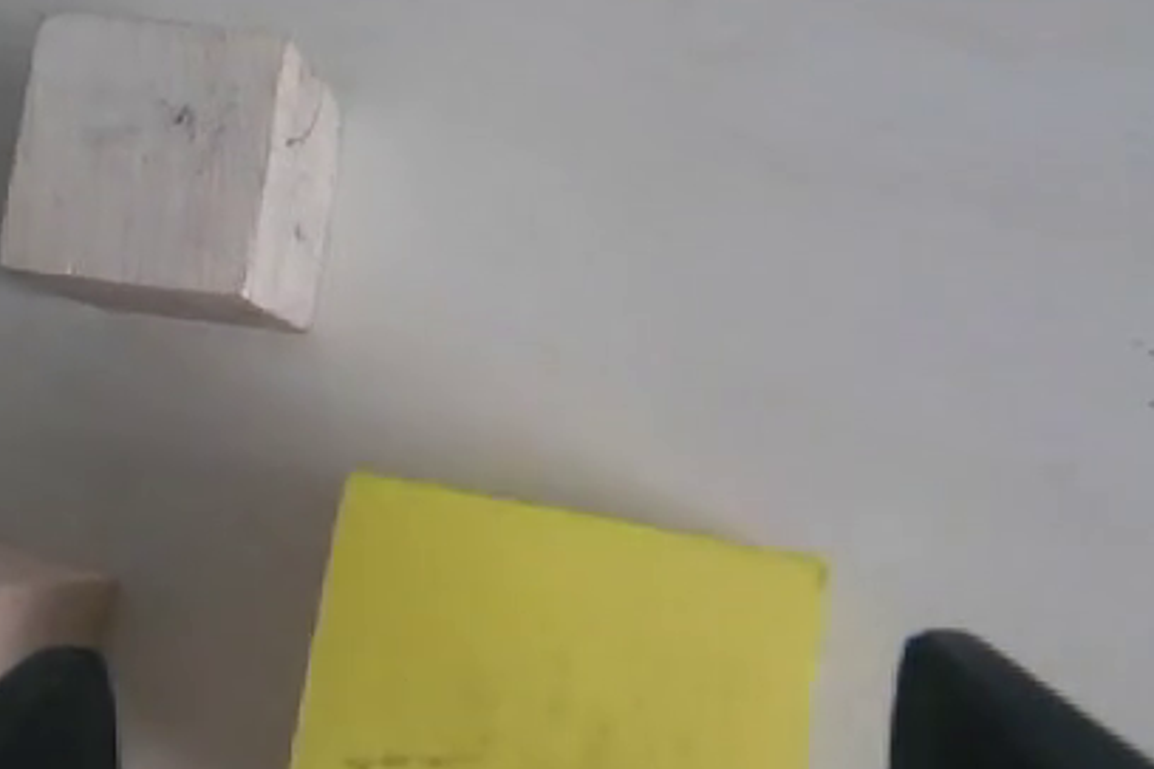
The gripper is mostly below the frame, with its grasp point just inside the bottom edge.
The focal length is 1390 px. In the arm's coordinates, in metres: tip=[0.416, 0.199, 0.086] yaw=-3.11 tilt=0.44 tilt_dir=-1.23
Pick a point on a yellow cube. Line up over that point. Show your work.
Yellow cube: pixel (552, 756)
Spot straight below the gripper: (548, 661)
Offset right in the picture ≈ 0.001 m
Offset up in the picture ≈ -0.011 m
Picture right, in the arm's axes = (cos(yaw), sin(yaw)) = (cos(-3.11), sin(-3.11)) = (-1.000, -0.032)
Picture up, in the arm's axes = (-sin(yaw), cos(yaw)) = (0.032, -1.000)
Move = offset right · picture right + offset up · picture up = 0.001 · (-1.000, -0.032) + (-0.011) · (0.032, -1.000) = (-0.001, 0.011) m
New position = tip + move = (0.416, 0.199) + (-0.001, 0.011) = (0.415, 0.210) m
Distance to move = √((-0.001)² + 0.011²) = 0.011 m
Lined up already (within 0.02 m)? 0.011 < 0.02, so yes
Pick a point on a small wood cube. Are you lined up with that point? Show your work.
Small wood cube: pixel (182, 148)
Spot straight below the gripper: (548, 661)
Offset right in the picture ≈ -0.058 m
Offset up in the picture ≈ 0.068 m
Picture right, in the arm's axes = (cos(yaw), sin(yaw)) = (cos(-3.11), sin(-3.11)) = (-1.000, -0.032)
Picture up, in the arm's axes = (-sin(yaw), cos(yaw)) = (0.032, -1.000)
Move = offset right · picture right + offset up · picture up = -0.058 · (-1.000, -0.032) + 0.068 · (0.032, -1.000) = (0.060, -0.066) m
New position = tip + move = (0.416, 0.199) + (0.060, -0.066) = (0.476, 0.133) m
Distance to move = √(0.060² + (-0.066)²) = 0.089 m
Lined up (within 0.02 m)? 0.089 ≥ 0.02, so no
